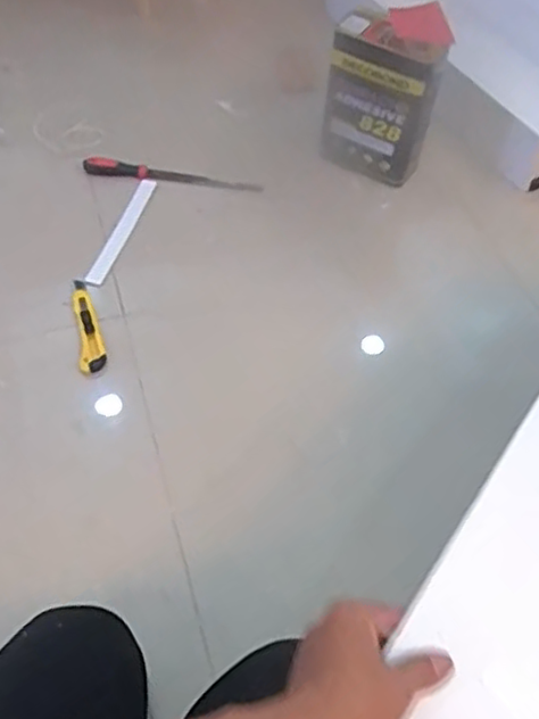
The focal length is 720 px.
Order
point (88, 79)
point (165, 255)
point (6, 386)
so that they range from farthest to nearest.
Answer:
1. point (88, 79)
2. point (165, 255)
3. point (6, 386)

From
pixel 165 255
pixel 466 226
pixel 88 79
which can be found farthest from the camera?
pixel 88 79

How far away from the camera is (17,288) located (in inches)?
40.69

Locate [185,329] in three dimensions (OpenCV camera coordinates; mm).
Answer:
(-116, -42, 997)

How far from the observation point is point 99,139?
3.946 ft

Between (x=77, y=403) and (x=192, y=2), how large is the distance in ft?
3.13

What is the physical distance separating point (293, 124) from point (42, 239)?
43.1 centimetres

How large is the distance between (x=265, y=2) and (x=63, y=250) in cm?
79.3

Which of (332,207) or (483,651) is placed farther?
(332,207)

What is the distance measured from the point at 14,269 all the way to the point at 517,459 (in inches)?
30.12

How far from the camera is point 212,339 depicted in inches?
38.85

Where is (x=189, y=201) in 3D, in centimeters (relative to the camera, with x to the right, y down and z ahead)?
(-12.6, -24.7, 112.1)

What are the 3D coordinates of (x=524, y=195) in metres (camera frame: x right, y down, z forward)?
(0.417, -0.269, 1.179)

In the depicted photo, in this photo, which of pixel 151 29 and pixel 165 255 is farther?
pixel 151 29

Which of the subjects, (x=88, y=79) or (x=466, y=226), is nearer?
(x=466, y=226)

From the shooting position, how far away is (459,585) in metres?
0.54

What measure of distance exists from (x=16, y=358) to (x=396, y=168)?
0.65m

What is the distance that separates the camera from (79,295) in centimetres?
100.4

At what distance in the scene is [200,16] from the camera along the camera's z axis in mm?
1451

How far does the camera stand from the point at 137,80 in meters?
1.36

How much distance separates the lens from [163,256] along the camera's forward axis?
3.499ft

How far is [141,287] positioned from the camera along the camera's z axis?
1039 millimetres

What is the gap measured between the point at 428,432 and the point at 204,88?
853mm
